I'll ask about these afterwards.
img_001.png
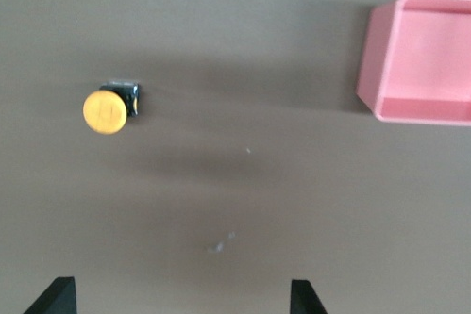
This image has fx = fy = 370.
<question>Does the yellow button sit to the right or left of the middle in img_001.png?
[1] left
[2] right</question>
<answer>[1]</answer>
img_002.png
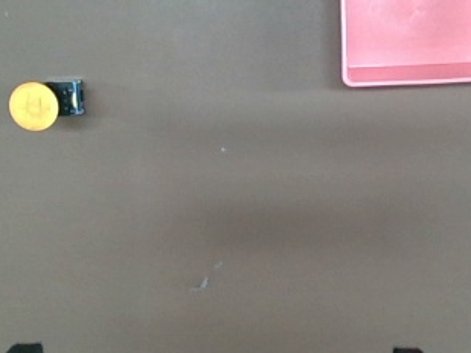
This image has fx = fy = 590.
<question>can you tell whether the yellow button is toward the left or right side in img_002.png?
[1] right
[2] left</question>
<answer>[2]</answer>
